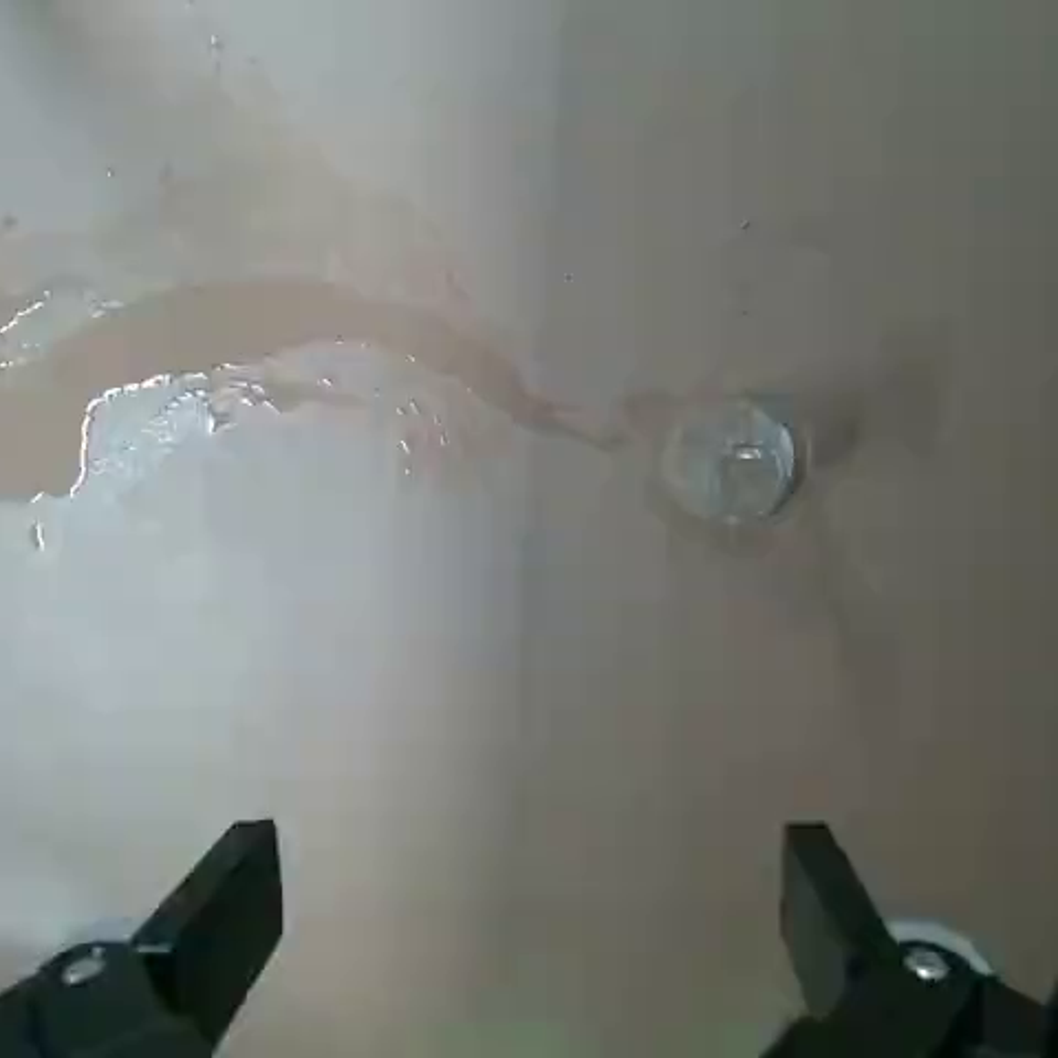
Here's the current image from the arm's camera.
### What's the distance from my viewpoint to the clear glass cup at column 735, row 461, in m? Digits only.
0.592

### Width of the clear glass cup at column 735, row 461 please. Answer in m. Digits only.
0.095

